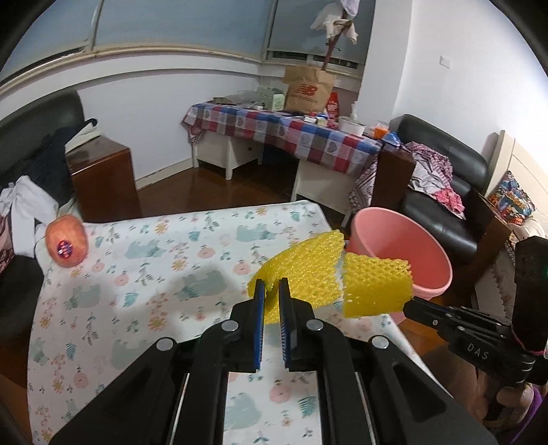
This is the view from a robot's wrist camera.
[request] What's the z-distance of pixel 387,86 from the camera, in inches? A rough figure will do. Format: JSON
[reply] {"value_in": 42}
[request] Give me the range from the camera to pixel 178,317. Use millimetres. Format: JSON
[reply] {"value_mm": 212}
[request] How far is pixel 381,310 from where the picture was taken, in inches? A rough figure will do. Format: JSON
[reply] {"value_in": 7}
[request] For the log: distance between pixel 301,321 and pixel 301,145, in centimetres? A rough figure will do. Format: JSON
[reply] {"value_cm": 111}
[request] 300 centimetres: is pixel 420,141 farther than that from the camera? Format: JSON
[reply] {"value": false}
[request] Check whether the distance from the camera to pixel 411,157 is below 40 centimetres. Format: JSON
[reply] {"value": false}
